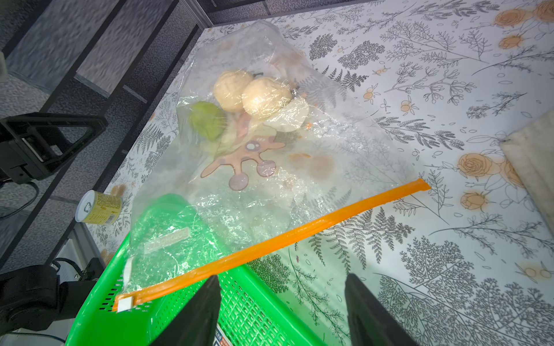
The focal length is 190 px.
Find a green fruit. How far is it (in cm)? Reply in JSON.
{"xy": [206, 117], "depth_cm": 40.4}
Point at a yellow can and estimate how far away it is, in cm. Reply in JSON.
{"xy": [99, 208], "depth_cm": 46.4}
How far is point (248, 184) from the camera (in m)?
0.246
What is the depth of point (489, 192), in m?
0.202
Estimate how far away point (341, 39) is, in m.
0.376
